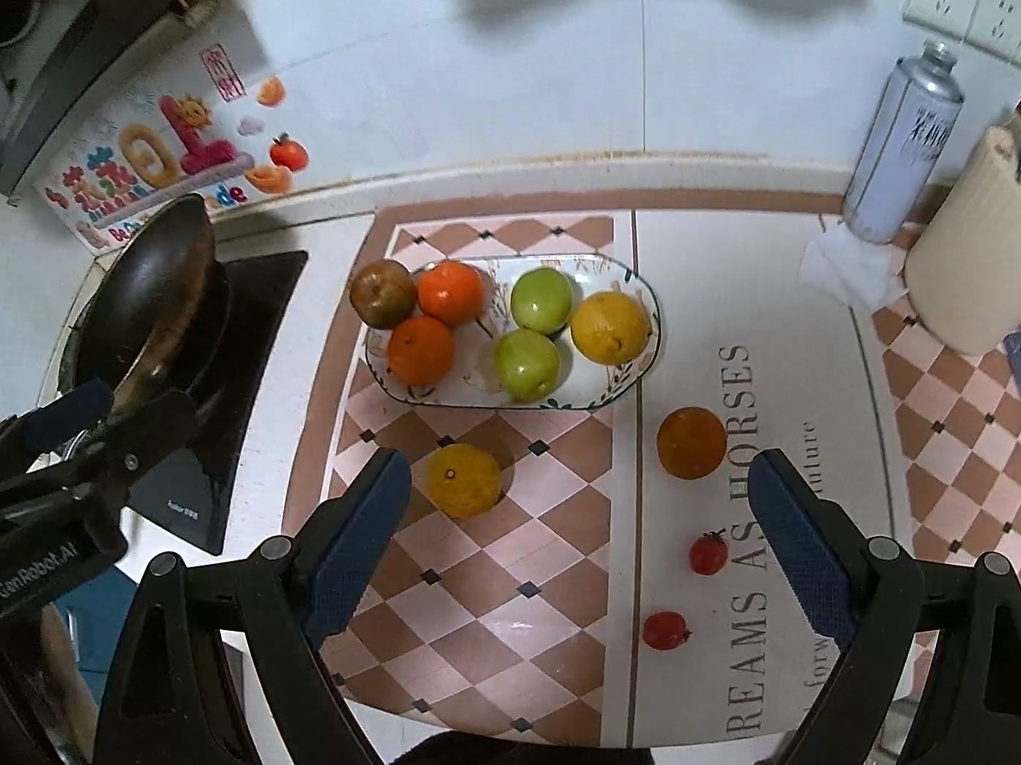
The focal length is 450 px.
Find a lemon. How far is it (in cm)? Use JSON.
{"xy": [611, 328], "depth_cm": 34.7}
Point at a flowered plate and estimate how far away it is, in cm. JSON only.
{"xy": [586, 384], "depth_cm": 38.2}
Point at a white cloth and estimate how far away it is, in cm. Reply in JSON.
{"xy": [856, 271], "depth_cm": 41.2}
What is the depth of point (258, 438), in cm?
39.1
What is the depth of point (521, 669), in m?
0.272
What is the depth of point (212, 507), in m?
0.346
